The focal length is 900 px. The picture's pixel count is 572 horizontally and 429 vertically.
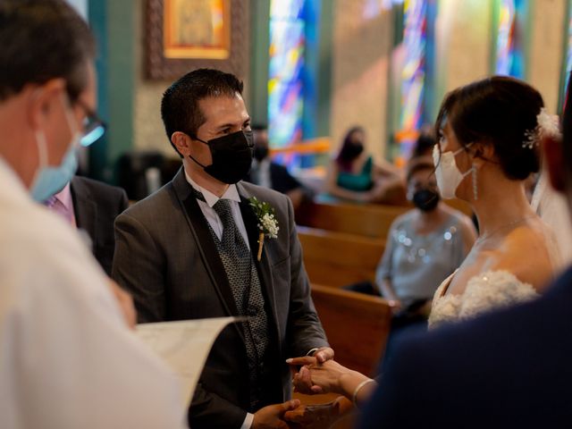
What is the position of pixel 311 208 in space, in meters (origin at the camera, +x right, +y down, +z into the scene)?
(0.22, -0.05, 7.84)

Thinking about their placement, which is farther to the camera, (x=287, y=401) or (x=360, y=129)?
(x=360, y=129)

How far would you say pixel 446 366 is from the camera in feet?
3.37

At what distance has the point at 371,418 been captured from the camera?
1061 millimetres

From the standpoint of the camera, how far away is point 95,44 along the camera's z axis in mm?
1588

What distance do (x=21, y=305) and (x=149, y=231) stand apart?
135cm

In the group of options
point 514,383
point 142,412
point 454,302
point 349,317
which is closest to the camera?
point 514,383

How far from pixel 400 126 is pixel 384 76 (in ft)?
3.48

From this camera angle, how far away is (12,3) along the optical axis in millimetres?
1483

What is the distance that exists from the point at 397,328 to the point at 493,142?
3074mm

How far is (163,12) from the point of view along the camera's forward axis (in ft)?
27.5

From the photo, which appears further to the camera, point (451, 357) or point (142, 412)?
point (142, 412)

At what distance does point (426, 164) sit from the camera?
19.0ft

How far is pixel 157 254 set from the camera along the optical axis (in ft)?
8.54

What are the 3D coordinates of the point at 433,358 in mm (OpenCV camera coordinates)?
(169, 164, 1029)

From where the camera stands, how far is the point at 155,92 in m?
8.45

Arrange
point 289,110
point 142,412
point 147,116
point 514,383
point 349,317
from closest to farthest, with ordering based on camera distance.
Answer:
point 514,383
point 142,412
point 349,317
point 147,116
point 289,110

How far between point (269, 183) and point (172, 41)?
1.66 meters

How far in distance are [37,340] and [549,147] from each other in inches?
29.9

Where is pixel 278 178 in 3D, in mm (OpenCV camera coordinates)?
(-70, -333, 8305)

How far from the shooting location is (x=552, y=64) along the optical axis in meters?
15.7

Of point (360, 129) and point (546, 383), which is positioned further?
point (360, 129)

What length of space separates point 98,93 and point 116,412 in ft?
22.8
